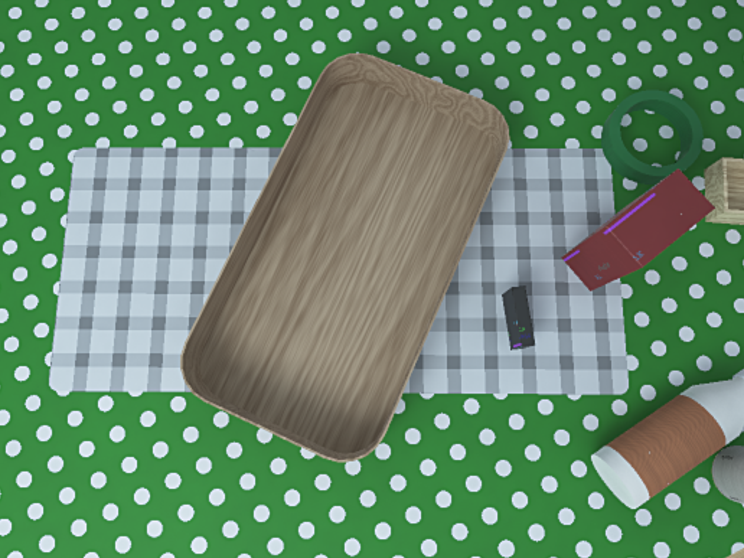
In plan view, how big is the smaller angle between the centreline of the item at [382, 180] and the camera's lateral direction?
About 66°
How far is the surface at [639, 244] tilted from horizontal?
About 0°
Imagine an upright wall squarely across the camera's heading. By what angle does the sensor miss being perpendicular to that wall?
About 11°
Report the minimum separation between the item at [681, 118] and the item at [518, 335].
About 7 in
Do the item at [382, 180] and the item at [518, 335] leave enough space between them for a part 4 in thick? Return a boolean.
False
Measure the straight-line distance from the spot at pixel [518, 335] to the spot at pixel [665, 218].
About 6 in
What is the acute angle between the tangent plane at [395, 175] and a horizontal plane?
About 0°
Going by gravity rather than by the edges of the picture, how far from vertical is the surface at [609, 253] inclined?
About 0°
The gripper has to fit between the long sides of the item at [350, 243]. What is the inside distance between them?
About 8 in
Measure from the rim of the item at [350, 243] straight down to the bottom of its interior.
About 2 in
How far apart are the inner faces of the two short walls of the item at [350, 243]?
About 15 in
